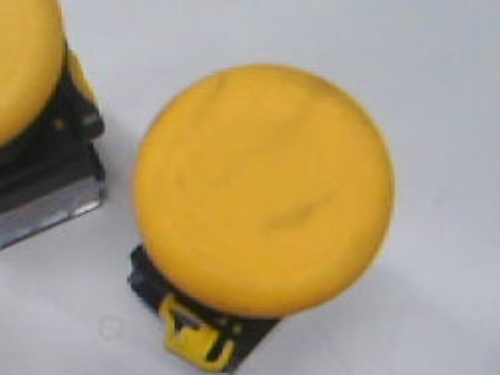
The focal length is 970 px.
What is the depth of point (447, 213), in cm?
21.3
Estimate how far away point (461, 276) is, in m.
0.211
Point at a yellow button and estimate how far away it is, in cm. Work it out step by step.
Location: (264, 179)
Endpoints: (135, 191), (391, 191)
Size in pixels = 391 - 135 = 256 px
Physical size ≈ 3.7 cm
Distance from the camera = focal length * physical size / size in pixels = 970 * 3.7 / 256 = 14.0 cm
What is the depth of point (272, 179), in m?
0.139
